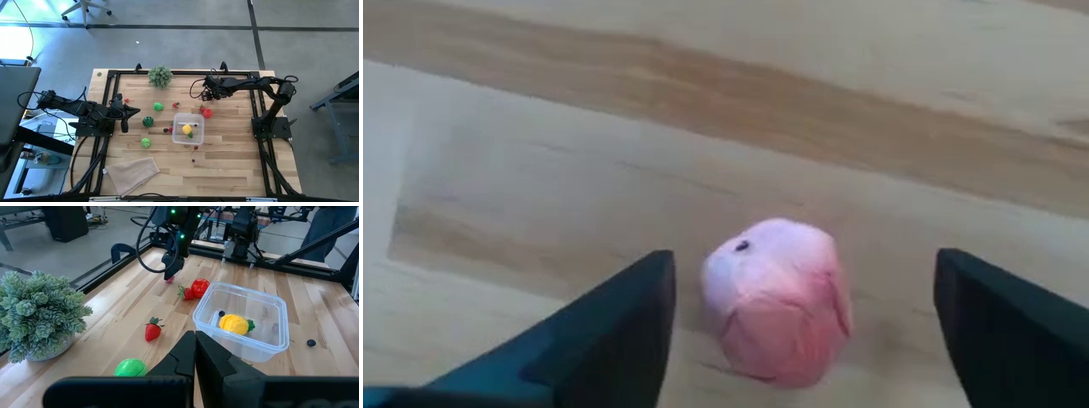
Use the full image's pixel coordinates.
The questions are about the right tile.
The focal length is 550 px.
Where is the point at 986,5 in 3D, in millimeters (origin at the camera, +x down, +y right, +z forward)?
(-44, 57, 116)

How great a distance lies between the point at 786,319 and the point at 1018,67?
75 millimetres

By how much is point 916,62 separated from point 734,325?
0.069 metres

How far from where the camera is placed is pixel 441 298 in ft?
0.432

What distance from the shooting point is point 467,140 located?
5.04 inches

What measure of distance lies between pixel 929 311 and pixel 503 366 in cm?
9.2

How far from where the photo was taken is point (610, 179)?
0.414 ft

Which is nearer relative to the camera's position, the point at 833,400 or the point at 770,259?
the point at 770,259

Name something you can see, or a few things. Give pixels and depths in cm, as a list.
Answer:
- small pale pink rounded fruit [777, 301]: 10.1 cm
- light wooden table [1021, 59]: 11.6 cm

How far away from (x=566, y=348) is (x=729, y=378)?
0.067 metres

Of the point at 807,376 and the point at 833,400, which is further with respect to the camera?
the point at 833,400

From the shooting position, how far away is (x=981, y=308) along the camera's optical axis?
0.282 ft

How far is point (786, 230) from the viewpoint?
0.109 metres

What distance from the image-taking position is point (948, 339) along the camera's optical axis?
0.099 m

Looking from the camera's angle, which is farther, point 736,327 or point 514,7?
point 514,7

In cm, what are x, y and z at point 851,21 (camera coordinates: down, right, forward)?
(-4.0, 2.8, 11.9)

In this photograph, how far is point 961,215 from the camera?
0.120 m

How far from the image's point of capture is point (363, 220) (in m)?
0.132
